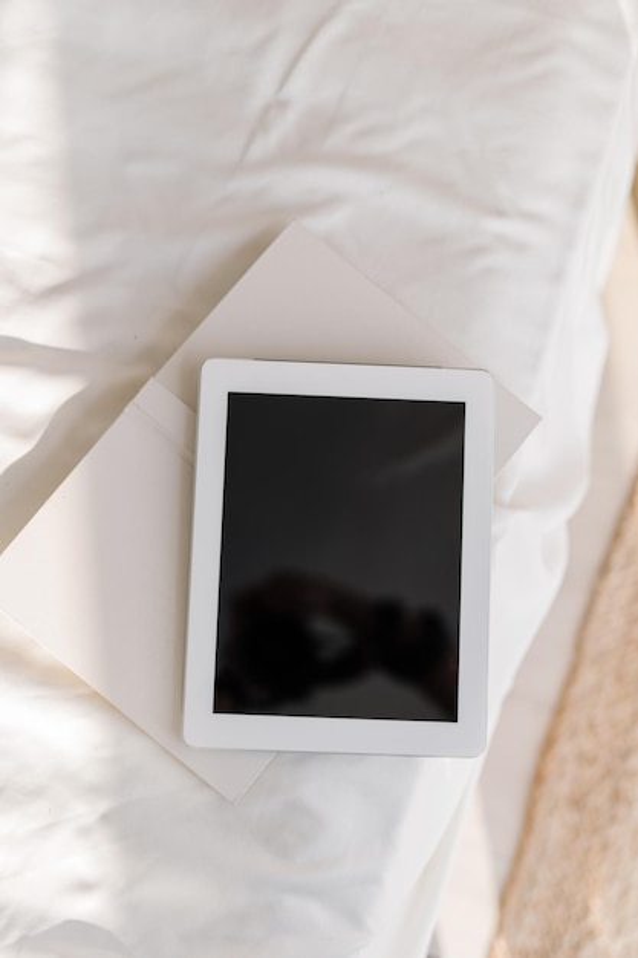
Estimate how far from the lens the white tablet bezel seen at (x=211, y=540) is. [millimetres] Close to 1046 mm.
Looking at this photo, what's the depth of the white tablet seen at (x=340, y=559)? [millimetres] 1036 mm from the camera.
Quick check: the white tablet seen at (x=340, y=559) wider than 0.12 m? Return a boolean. true
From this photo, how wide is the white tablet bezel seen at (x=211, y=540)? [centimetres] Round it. The white tablet bezel seen at (x=211, y=540): about 18 cm.
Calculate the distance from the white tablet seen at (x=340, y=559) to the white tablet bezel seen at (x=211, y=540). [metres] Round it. About 0.08 m apart.
